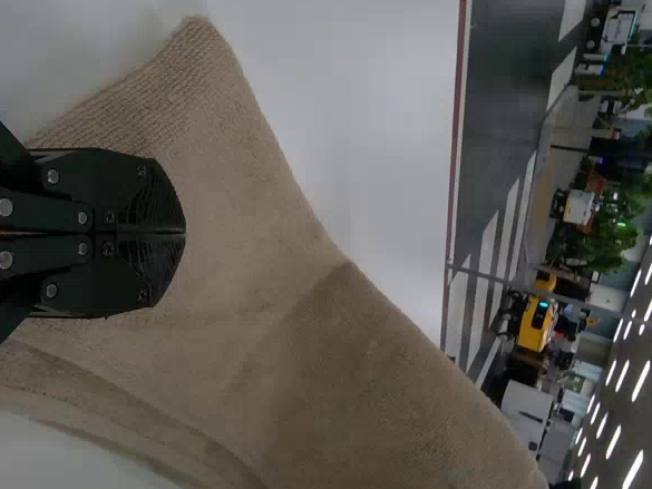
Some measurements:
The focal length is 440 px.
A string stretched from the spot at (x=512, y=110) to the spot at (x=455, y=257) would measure 1.7 meters.
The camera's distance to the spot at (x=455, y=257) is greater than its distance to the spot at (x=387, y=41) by 3.5 meters.
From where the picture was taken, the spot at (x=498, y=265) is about 5.8 meters away.
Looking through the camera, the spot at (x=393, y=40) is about 0.4 meters away.
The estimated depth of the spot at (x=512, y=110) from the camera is 4.4 meters.
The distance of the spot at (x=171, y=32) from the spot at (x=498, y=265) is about 6.1 meters.
